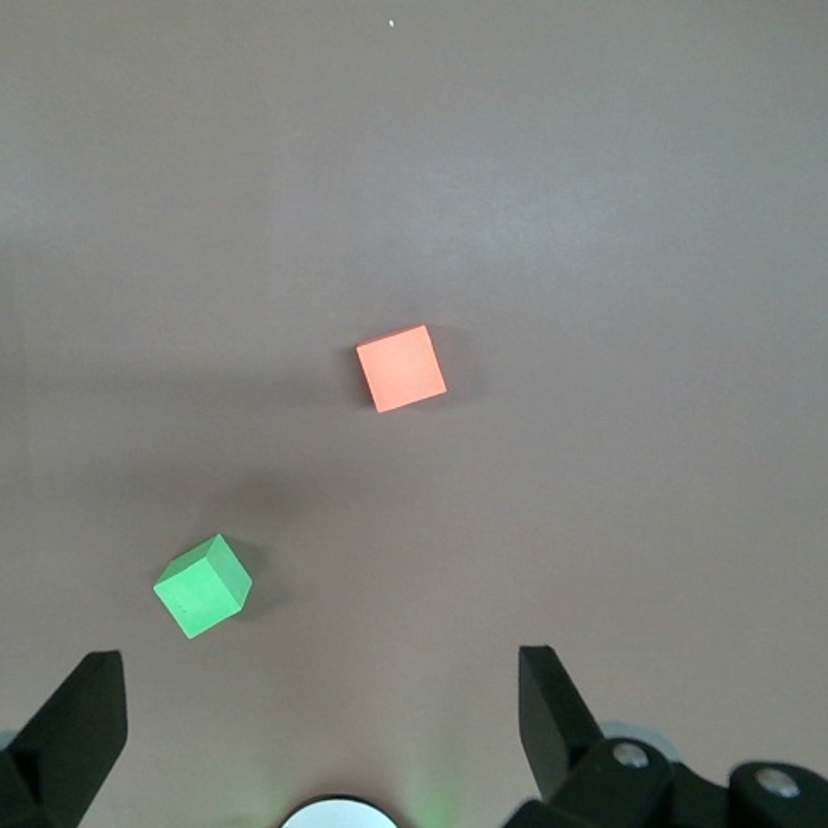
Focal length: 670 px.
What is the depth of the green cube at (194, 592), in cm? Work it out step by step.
Real size ≈ 8.1 cm
Endpoints: (167, 610), (242, 564)
Size in pixels = √((242 - 167)² + (610 - 564)²) = 88 px
Depth = focal length × real size / size in pixels = 670 × 8.1 / 88 = 61.7 cm
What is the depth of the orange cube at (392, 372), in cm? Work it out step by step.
Real size ≈ 6.3 cm
Endpoints: (366, 381), (436, 357)
Size in pixels = √((436 - 366)² + (381 - 357)²) = 74 px
Depth = focal length × real size / size in pixels = 670 × 6.3 / 74 = 57.0 cm
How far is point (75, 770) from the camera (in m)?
0.124
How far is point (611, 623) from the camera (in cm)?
67.5
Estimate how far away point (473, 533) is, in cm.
66.0
